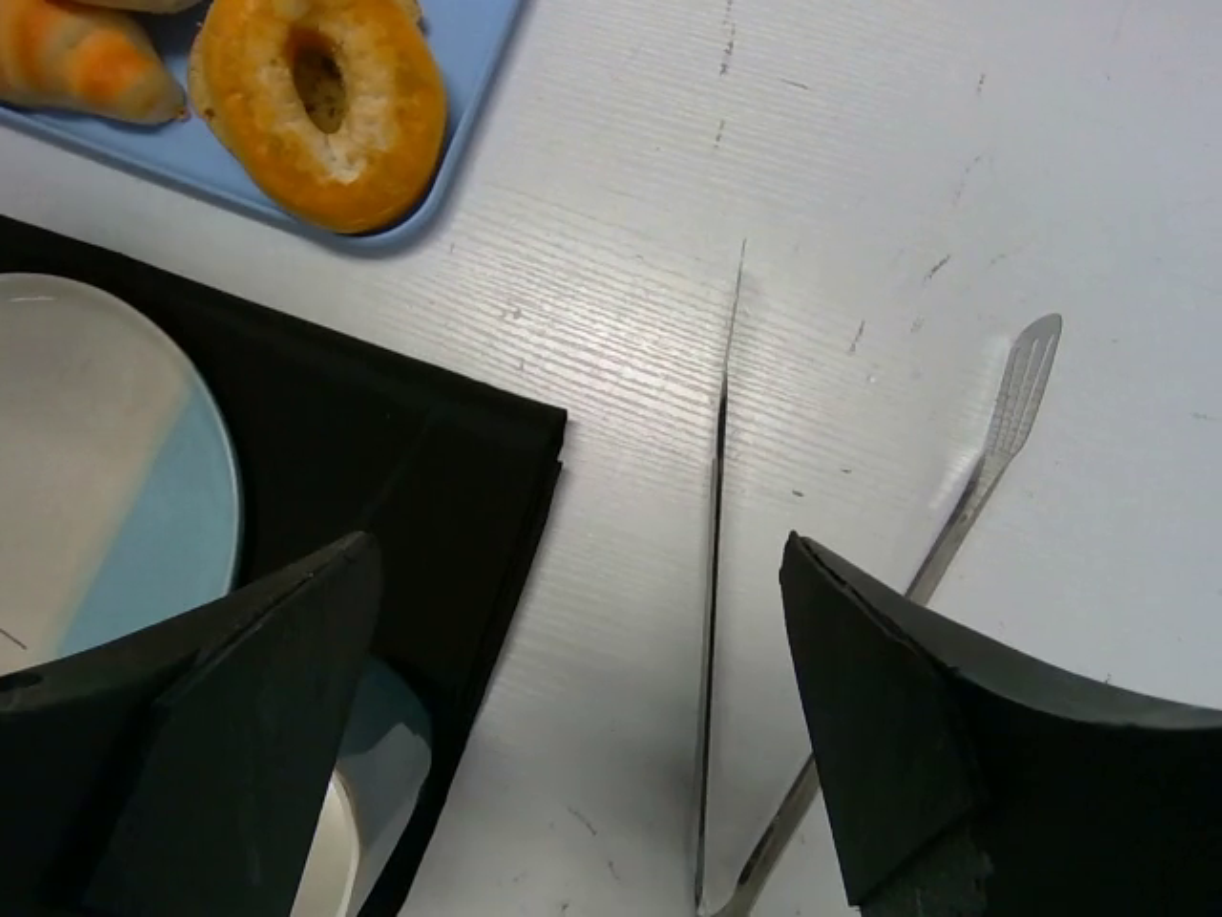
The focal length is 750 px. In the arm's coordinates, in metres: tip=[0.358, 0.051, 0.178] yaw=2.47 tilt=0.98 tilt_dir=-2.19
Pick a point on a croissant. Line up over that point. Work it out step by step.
Croissant: pixel (69, 56)
Where the gripper would land: (629, 545)
Offset right in the image ≈ -0.231 m
Offset up in the image ≈ 0.200 m
Image right, in the arm's axes = (cos(yaw), sin(yaw)) = (cos(2.47), sin(2.47)) = (-0.783, 0.622)
Image up, in the arm's axes = (-sin(yaw), cos(yaw)) = (-0.622, -0.783)
Move = offset right · image right + offset up · image up = -0.231 · (-0.783, 0.622) + 0.200 · (-0.622, -0.783) = (0.056, -0.300) m
New position = tip + move = (0.358, 0.051) + (0.056, -0.300) = (0.414, -0.249) m
Distance to move = √(0.056² + (-0.300)²) = 0.305 m
Lined up to begin with (within 0.02 m)? 0.305 ≥ 0.02, so no
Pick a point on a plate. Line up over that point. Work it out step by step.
Plate: pixel (121, 497)
Where the gripper would land: (629, 545)
Offset right in the image ≈ -0.216 m
Offset up in the image ≈ 0.018 m
Image right, in the arm's axes = (cos(yaw), sin(yaw)) = (cos(2.47), sin(2.47)) = (-0.783, 0.622)
Image up, in the arm's axes = (-sin(yaw), cos(yaw)) = (-0.622, -0.783)
Move = offset right · image right + offset up · image up = -0.216 · (-0.783, 0.622) + 0.018 · (-0.622, -0.783) = (0.158, -0.148) m
New position = tip + move = (0.358, 0.051) + (0.158, -0.148) = (0.516, -0.097) m
Distance to move = √(0.158² + (-0.148)²) = 0.216 m
Lined up to begin with (within 0.02 m)? 0.216 ≥ 0.02, so no
